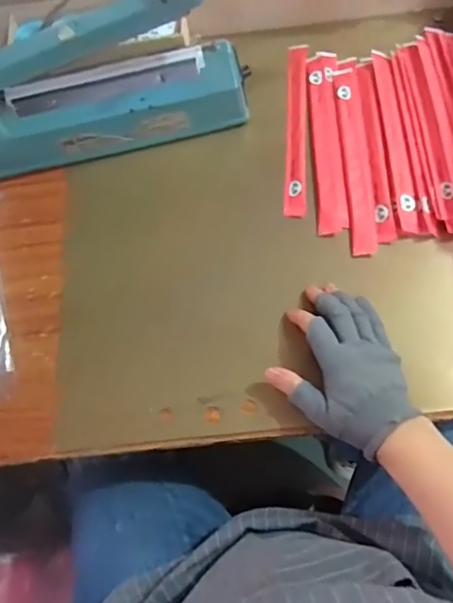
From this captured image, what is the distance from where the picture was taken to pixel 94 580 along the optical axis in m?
0.526

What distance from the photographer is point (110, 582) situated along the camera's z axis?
1.689 ft

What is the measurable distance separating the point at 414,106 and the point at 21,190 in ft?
1.516

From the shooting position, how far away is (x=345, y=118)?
1.927 ft

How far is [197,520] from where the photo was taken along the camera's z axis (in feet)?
1.858

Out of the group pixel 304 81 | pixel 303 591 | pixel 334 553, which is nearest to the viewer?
pixel 303 591

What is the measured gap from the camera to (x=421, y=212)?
535 millimetres

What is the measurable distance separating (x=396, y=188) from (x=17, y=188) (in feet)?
1.411

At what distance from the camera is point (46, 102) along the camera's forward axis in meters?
0.556

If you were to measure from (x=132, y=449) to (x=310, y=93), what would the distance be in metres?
0.435

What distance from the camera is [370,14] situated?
625mm

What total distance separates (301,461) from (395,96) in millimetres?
570

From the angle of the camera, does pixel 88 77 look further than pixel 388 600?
Yes

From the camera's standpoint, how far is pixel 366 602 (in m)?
0.261

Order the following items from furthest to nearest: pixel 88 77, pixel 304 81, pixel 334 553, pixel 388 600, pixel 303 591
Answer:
pixel 304 81 > pixel 88 77 > pixel 334 553 > pixel 303 591 > pixel 388 600

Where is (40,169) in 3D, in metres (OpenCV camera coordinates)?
(-0.219, -0.157, 0.622)

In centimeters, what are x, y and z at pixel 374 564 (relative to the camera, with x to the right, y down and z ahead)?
(11.0, 19.3, 39.5)

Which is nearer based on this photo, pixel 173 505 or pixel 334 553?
pixel 334 553

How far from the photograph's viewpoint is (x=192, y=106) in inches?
22.49

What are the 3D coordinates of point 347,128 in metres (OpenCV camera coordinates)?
(0.138, -0.197, 0.581)

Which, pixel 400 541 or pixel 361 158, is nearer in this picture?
pixel 400 541

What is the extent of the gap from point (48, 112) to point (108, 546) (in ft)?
1.475

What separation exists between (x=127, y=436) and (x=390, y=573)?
0.285 metres
